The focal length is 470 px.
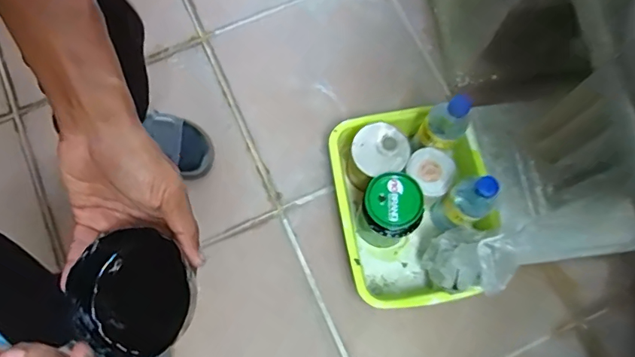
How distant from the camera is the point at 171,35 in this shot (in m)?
0.985

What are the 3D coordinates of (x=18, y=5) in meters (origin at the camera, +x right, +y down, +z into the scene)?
(-0.189, -0.109, 0.299)

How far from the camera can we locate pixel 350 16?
0.983m

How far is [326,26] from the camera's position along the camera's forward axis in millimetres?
975

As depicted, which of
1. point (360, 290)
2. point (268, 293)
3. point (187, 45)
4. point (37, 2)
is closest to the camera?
point (37, 2)

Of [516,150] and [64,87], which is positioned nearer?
[64,87]

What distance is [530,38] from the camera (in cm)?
98.1

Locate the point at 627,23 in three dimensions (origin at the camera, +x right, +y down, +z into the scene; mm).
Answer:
(310, -155, 473)

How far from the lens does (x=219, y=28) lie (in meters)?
0.981

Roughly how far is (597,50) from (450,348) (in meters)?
0.540

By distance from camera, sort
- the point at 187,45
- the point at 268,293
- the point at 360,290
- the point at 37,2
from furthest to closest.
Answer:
the point at 187,45, the point at 268,293, the point at 360,290, the point at 37,2

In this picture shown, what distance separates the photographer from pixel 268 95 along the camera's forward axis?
0.945 metres

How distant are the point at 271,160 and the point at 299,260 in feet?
0.653

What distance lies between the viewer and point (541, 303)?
838mm

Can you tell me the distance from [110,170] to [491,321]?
728mm

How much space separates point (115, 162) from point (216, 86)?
66.6 centimetres

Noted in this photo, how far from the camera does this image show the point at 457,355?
81.8cm

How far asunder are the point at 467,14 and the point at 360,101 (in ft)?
0.932

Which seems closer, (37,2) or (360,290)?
(37,2)

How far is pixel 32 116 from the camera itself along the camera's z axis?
0.942 m

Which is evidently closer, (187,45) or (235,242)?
(235,242)

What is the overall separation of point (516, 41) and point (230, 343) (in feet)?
2.690

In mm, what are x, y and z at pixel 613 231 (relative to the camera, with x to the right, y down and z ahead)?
(512, 92, 818)
